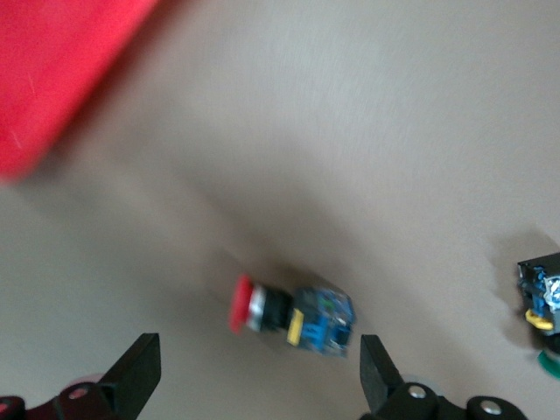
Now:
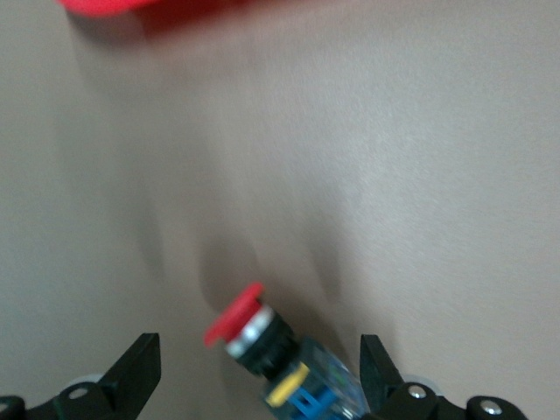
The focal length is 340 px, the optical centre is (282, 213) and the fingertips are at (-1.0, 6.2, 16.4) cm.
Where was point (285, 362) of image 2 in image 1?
[287, 314]
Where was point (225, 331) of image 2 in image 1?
[239, 317]
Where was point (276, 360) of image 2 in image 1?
[281, 316]
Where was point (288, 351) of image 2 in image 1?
[285, 306]
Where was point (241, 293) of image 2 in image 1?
[234, 287]
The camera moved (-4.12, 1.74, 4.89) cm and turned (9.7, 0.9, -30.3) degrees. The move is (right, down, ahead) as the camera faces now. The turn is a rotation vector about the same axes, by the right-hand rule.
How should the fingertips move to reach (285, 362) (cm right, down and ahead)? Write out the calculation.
In image 1: (287, 314)
Lens distortion: small
Corrected for the turn = (287, 314) rotated by (-9.7, -0.9, 30.3) degrees = (211, 364)
Shift in x = 211 - 285 = -74 px
Pixels from centre = 211 - 282 = -71 px
Depth = (focal length * move right - pixels from centre * move ahead) / shift = (340 * (-4.12) - (-71) * 4.89) / (-74) = (-1400.8 - (-347.19)) / (-74) = -1053.61 / (-74) = 14.2 cm
Right of the camera = (x - centre x) * depth / focal length = (285 - 282) * 14.2 / 340 = 0.1 cm
Down from the camera = (y - centre y) * depth / focal length = (362 - 213) * 14.2 / 340 = 6.2 cm
Offset = (right, down, depth) - fingertips = (0.1, 6.2, 14.2) - (-1.0, 6.2, 16.4) = (1.1, 0.0, -2.2) cm
Would the fingertips close on that exact spot? yes
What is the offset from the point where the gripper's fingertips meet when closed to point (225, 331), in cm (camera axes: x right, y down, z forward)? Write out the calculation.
In image 1: (239, 317)
Lens distortion: small
Corrected for the turn = (239, 317) rotated by (-9.7, -0.9, 30.3) degrees = (166, 341)
Shift in x = 166 - 225 = -59 px
Pixels from centre = 166 - 282 = -116 px
Depth = (focal length * move right - pixels from centre * move ahead) / shift = (340 * (-4.12) - (-116) * 4.89) / (-59) = (-1400.8 - (-567.24)) / (-59) = -833.56 / (-59) = 14.1 cm
Right of the camera = (x - centre x) * depth / focal length = (225 - 282) * 14.1 / 340 = -2.4 cm
Down from the camera = (y - centre y) * depth / focal length = (331 - 213) * 14.1 / 340 = 4.9 cm
Offset = (right, down, depth) - fingertips = (-2.4, 4.9, 14.1) - (-1.0, 6.2, 16.4) = (-1.4, -1.3, -2.3) cm
Would the fingertips close on that exact spot? maybe
